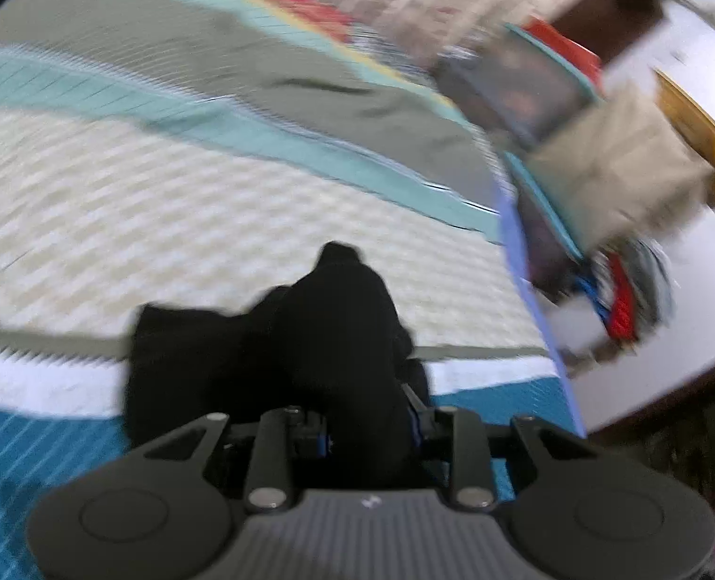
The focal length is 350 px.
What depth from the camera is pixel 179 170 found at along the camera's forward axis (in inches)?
13.38

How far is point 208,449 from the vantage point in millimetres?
72

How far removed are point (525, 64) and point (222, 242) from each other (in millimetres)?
1201

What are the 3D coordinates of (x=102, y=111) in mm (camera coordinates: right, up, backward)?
(-307, 220, -299)

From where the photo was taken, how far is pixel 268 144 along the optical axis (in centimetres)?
45.6

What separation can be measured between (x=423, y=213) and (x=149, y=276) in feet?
1.618

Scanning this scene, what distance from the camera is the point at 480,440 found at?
0.080m

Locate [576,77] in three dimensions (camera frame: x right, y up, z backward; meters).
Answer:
(0.671, 0.682, -0.793)

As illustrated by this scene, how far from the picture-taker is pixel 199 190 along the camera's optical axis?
0.343m

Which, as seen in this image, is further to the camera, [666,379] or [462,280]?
[666,379]

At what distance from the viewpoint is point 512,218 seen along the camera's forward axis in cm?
80.7

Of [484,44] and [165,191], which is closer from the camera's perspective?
[165,191]

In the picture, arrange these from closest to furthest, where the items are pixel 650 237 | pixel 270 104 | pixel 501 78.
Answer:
pixel 270 104 < pixel 650 237 < pixel 501 78

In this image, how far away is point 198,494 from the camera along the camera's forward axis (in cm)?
5.5

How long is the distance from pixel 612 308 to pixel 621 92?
59.3 centimetres

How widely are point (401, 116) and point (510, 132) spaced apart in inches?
19.54

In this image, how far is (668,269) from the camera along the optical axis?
0.586 meters

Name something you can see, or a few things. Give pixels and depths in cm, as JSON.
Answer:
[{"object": "striped bedspread", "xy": [183, 213], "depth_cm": 31.4}]
